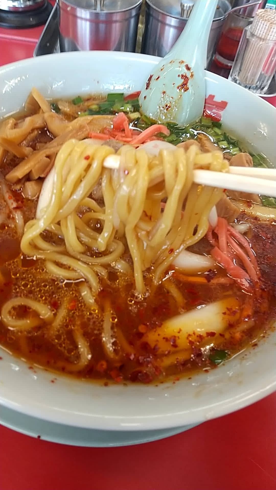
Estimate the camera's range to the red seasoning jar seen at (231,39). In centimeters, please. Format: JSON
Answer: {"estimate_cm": 57.1}
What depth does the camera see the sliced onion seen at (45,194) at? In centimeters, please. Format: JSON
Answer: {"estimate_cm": 36.0}
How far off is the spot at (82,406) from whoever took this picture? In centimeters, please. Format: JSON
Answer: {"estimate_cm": 26.4}
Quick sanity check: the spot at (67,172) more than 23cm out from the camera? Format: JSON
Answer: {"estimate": true}
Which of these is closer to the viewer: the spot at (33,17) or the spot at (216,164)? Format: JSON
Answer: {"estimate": "spot at (216,164)"}
